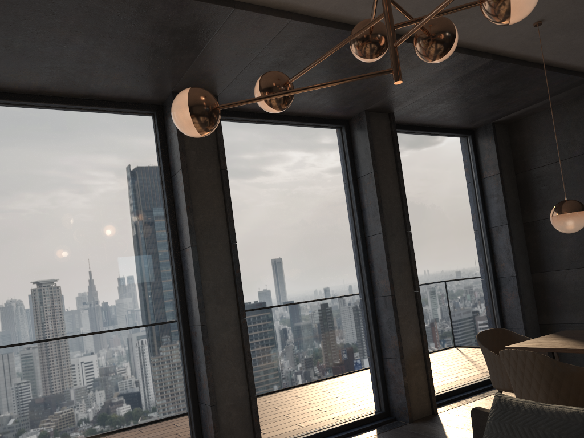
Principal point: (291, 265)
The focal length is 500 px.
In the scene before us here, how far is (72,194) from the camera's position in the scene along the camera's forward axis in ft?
12.1

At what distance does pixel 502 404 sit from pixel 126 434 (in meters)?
2.68

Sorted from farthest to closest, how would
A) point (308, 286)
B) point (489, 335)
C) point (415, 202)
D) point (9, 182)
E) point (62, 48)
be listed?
1. point (415, 202)
2. point (308, 286)
3. point (489, 335)
4. point (9, 182)
5. point (62, 48)

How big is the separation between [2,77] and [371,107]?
3.07 metres

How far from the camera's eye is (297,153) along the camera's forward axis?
4762 millimetres

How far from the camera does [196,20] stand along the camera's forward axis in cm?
295

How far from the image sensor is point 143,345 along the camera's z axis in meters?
3.83

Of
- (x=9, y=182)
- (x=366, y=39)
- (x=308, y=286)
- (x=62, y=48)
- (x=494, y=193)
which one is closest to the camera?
(x=366, y=39)

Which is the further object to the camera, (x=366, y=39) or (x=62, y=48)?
(x=62, y=48)

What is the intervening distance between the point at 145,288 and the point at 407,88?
2829 mm

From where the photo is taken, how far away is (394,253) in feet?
16.0

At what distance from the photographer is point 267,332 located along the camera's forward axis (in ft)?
14.4

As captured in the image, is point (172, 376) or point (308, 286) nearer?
point (172, 376)

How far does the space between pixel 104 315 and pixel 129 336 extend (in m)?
0.24

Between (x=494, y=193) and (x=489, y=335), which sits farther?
(x=494, y=193)

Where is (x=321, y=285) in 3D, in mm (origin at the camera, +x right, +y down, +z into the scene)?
(281, 190, 4734)

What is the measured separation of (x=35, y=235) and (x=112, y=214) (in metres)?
0.55

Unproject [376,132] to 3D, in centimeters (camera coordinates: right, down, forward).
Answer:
(83, -131, 495)

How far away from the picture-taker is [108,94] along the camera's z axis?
12.4 feet

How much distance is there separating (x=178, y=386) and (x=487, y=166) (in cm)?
433

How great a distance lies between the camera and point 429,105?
4.97m

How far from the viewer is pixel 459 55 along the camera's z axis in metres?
3.91

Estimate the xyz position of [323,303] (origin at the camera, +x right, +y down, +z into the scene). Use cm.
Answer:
(29, 36, 472)
